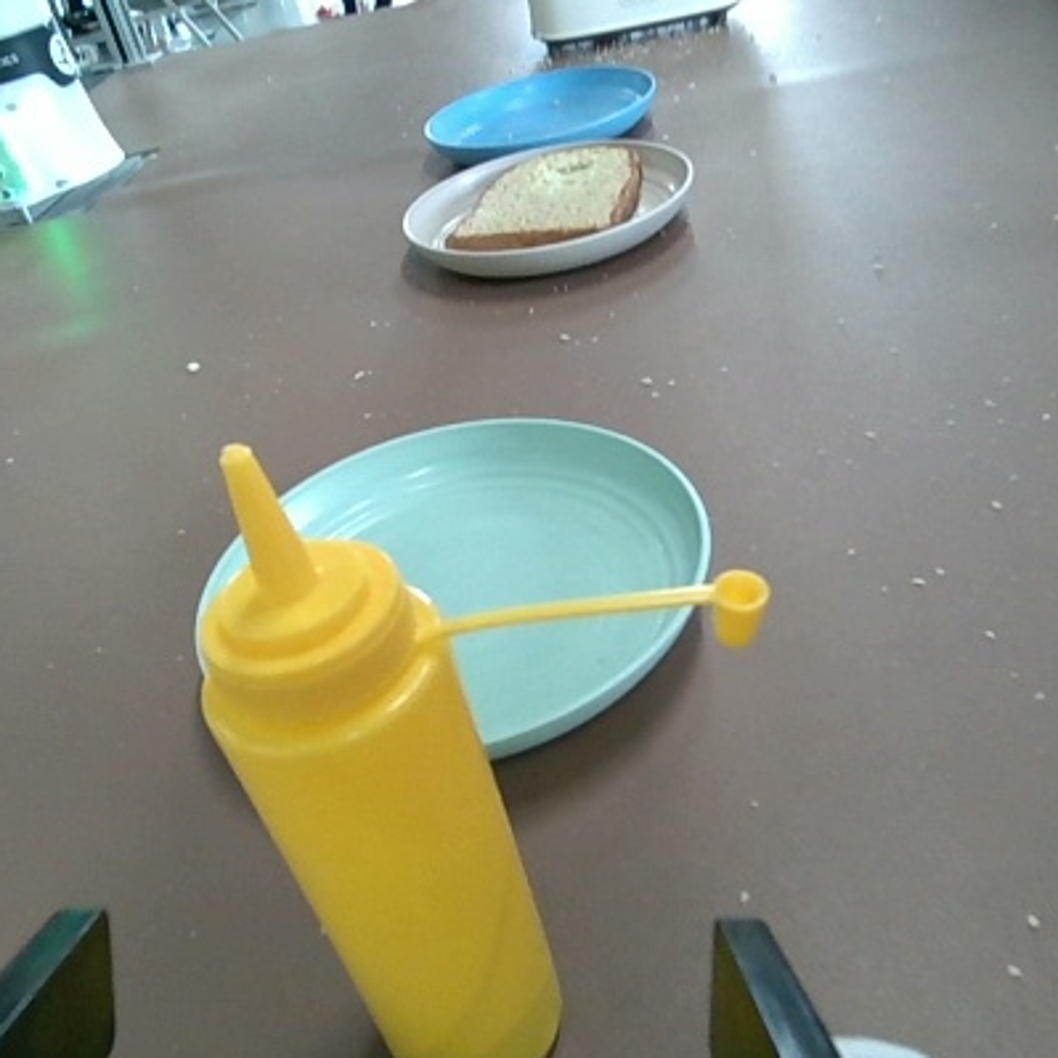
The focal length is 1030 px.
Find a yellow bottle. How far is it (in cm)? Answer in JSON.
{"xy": [332, 696], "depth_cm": 17.3}
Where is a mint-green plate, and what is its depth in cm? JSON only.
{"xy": [491, 510], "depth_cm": 44.5}
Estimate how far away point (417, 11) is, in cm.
146.9
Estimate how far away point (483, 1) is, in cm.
142.5
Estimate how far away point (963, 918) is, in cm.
26.9
